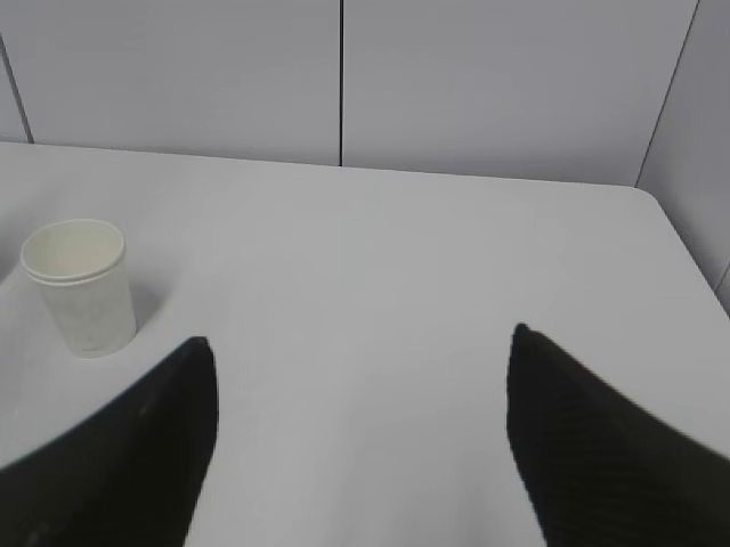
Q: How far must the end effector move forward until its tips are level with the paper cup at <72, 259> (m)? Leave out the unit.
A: 0.310
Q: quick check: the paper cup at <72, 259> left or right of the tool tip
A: left
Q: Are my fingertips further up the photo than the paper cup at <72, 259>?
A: no
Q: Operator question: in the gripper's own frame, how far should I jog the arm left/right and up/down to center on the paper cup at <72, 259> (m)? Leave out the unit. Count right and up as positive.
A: [-0.224, -0.116]
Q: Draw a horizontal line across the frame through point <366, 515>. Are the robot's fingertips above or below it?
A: above
